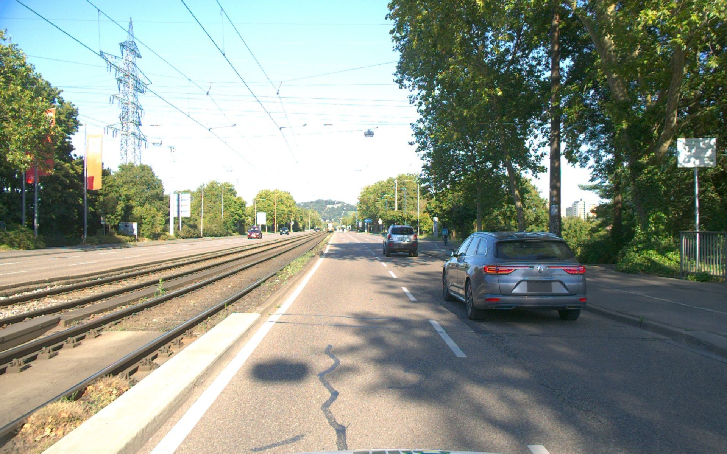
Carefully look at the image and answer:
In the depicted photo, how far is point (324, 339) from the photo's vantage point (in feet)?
27.9

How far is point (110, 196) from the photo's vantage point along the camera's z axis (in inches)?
2563

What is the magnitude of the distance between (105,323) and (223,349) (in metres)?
3.81

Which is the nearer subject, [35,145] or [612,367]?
[612,367]

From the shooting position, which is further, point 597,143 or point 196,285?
point 597,143

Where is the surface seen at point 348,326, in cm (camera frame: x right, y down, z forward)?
(-32, 155, 964)

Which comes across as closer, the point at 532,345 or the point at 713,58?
the point at 532,345

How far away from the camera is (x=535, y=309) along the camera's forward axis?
878 centimetres

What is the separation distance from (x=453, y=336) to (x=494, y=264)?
4.23 feet

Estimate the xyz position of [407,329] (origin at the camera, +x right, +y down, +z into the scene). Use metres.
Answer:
(0.59, 1.54, 9.33)

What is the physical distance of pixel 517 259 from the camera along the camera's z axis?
9036mm

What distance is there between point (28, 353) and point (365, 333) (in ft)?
15.7

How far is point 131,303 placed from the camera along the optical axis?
12.7 meters

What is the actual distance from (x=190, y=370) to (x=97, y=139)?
51.5 meters

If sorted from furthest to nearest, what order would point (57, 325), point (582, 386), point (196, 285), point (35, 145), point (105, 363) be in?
point (35, 145), point (196, 285), point (57, 325), point (105, 363), point (582, 386)

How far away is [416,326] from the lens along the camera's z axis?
31.7ft

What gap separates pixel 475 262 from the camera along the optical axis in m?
10.6

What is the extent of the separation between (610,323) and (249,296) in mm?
8364

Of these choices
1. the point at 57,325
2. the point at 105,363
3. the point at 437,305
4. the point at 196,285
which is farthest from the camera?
the point at 196,285

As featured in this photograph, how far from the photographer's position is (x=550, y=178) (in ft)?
85.8

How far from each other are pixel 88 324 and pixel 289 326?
3.76 meters

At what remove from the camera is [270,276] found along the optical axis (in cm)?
2145

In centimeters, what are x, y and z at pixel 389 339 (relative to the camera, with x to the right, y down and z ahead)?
(28, 156, 865)
